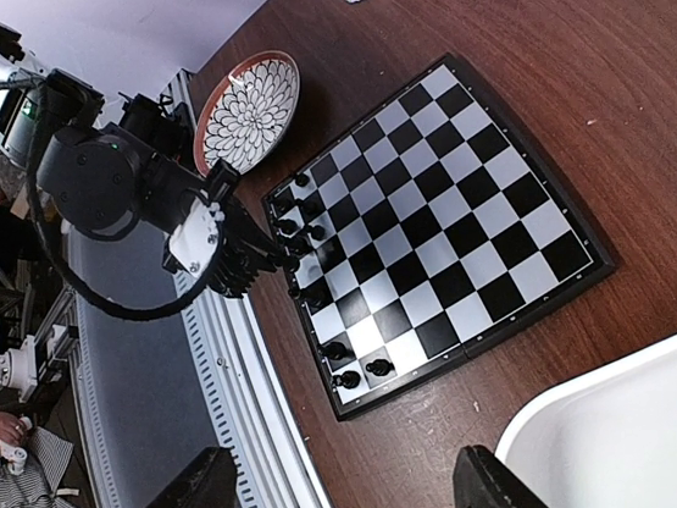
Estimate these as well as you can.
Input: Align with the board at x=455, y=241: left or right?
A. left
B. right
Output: B
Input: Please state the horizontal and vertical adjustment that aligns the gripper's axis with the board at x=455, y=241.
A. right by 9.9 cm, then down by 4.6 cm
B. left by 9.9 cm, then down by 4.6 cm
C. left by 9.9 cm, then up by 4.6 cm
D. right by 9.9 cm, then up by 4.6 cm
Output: A
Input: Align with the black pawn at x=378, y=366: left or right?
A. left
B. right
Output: B
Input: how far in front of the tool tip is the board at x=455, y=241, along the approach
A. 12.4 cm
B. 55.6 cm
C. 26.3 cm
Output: C
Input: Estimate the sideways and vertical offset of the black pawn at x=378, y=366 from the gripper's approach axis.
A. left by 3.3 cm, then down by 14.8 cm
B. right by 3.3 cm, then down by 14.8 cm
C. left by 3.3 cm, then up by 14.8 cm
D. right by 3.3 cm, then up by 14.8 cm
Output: B
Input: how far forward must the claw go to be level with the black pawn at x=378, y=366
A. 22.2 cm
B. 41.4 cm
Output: A
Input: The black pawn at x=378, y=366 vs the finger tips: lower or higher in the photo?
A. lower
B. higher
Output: B
